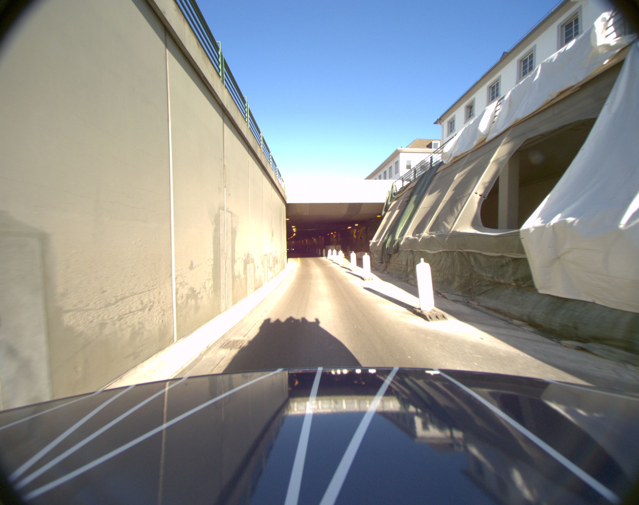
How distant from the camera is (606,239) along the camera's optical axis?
9.67 ft

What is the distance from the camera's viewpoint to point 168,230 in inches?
138

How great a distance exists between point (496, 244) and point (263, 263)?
780 cm

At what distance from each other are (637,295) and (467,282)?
355cm

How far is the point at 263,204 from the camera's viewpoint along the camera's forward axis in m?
9.59

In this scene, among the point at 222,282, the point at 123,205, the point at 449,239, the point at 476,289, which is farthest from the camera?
the point at 449,239

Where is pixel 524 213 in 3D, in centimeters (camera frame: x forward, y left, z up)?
(1224, -1114, 225)

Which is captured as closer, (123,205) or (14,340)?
(14,340)

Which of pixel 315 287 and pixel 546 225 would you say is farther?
pixel 315 287

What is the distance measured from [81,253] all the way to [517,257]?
664 cm

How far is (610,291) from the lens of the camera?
2.94 metres

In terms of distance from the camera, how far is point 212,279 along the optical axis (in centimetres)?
493

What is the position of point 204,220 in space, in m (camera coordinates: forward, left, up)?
(4.57, 2.38, 0.71)

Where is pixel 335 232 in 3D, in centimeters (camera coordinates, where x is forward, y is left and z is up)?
(4992, -321, 494)

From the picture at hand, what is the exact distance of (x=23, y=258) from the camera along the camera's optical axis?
1.79m

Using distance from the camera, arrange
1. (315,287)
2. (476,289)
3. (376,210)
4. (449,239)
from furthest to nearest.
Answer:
(376,210)
(315,287)
(449,239)
(476,289)

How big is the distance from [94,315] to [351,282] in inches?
369

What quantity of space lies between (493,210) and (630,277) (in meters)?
14.1

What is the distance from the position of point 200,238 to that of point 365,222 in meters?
24.6

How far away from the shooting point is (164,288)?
3.41 metres

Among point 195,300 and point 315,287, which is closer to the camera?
point 195,300

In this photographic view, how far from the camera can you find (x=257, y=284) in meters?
8.53

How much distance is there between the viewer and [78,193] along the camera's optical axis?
7.23 ft
